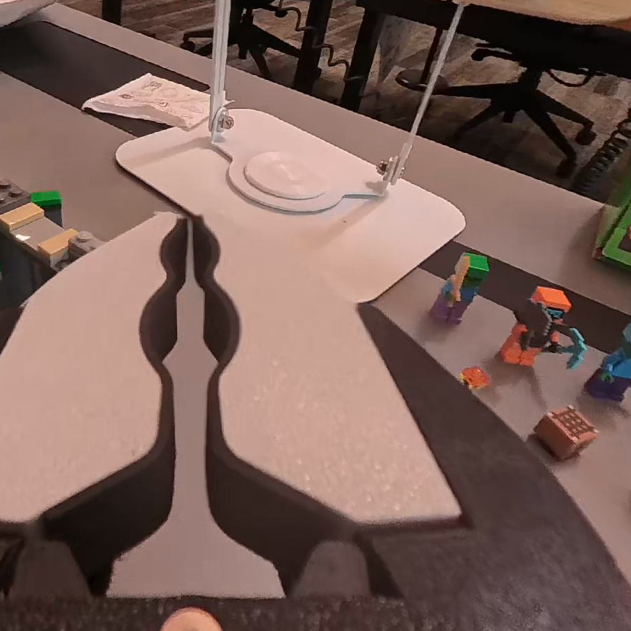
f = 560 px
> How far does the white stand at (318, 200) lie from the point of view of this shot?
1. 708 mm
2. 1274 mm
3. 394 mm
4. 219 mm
3. 394 mm
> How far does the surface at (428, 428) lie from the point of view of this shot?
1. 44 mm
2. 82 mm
2. 82 mm
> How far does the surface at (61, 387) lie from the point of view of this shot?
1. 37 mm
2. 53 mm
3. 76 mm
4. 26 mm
3. 76 mm
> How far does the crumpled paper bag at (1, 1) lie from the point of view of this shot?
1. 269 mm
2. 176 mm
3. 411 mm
3. 411 mm
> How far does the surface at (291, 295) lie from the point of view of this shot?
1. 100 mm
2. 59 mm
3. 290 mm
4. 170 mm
1. 100 mm
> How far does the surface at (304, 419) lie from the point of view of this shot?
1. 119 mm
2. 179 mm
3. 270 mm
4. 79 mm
4. 79 mm
